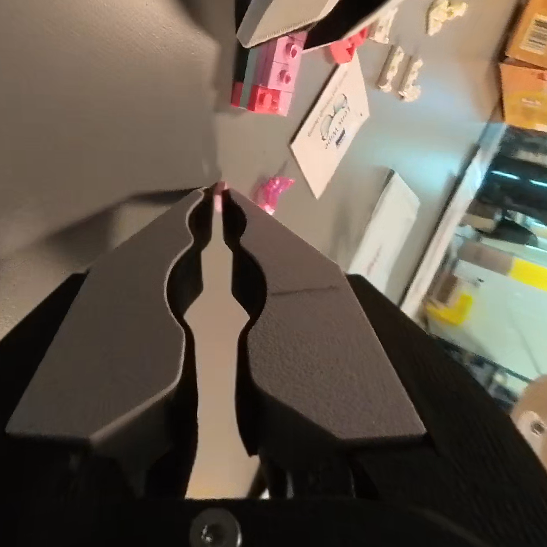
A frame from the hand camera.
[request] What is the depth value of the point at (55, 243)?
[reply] 4.2 in
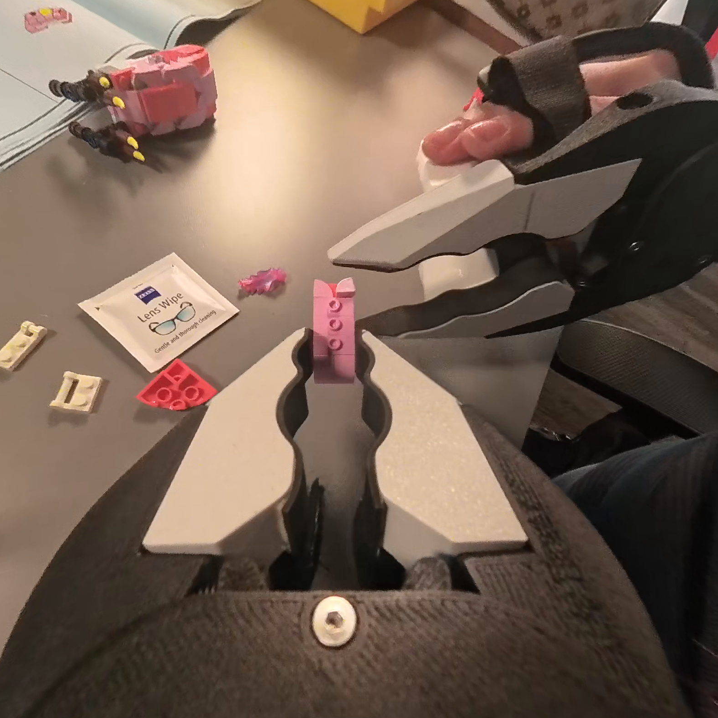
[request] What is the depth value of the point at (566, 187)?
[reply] 4.9 in
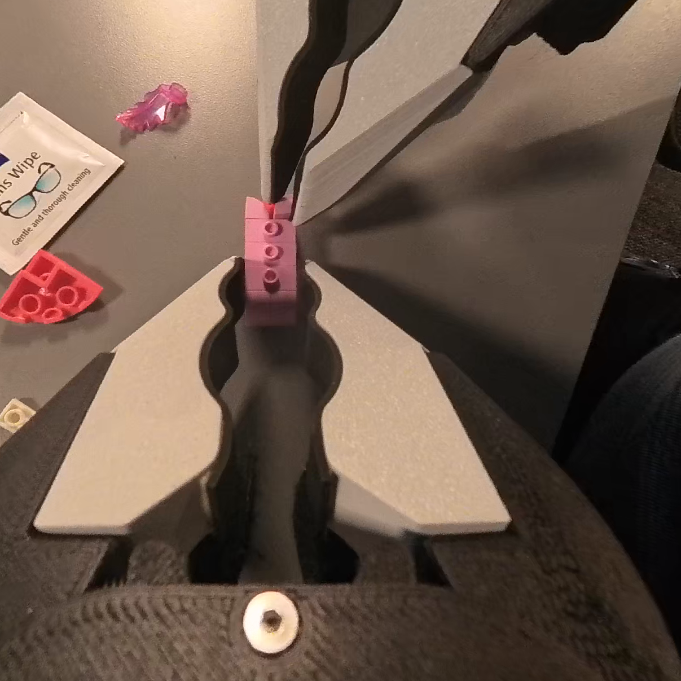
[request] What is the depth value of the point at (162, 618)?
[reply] 2.0 in
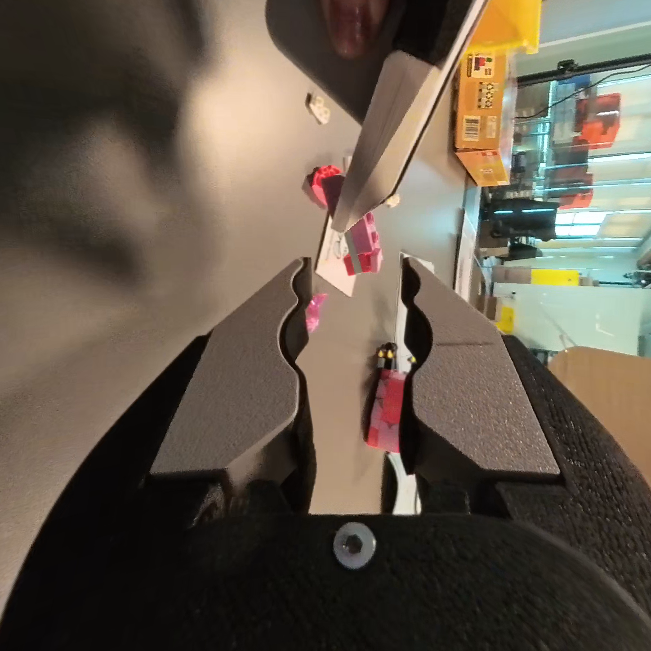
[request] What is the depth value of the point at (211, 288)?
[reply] 6.1 in
